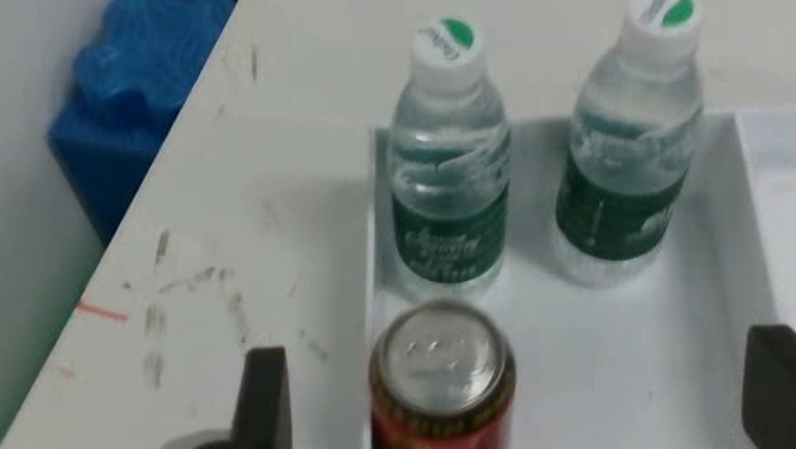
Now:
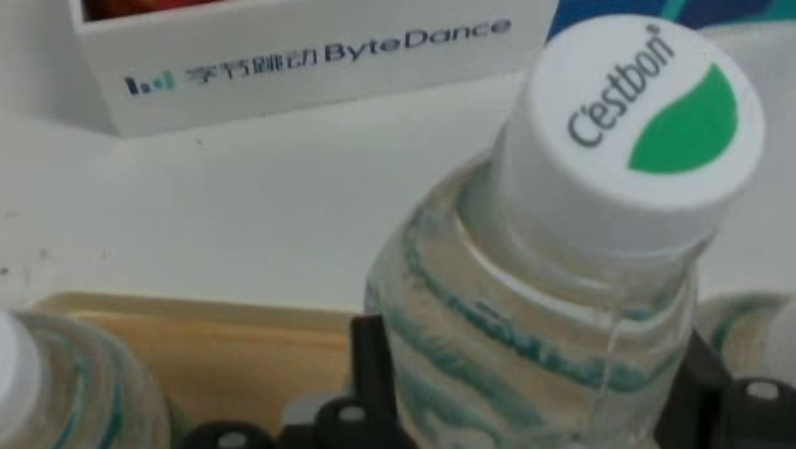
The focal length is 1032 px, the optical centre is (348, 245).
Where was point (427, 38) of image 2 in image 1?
out of view
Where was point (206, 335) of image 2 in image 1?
out of view
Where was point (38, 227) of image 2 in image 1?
out of view
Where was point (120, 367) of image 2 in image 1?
out of view
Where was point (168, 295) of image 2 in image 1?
out of view
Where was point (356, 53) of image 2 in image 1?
out of view
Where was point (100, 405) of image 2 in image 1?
out of view
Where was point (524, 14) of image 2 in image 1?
out of view
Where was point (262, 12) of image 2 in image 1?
out of view
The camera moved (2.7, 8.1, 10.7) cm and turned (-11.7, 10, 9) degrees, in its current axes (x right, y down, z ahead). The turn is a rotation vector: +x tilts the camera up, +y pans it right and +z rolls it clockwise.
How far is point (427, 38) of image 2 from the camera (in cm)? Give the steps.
In image 1: out of view, so can't triangulate
Depth by eye ≈ 39.7 cm
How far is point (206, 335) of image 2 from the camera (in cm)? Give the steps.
In image 1: out of view, so can't triangulate
Depth by eye ≈ 39.1 cm
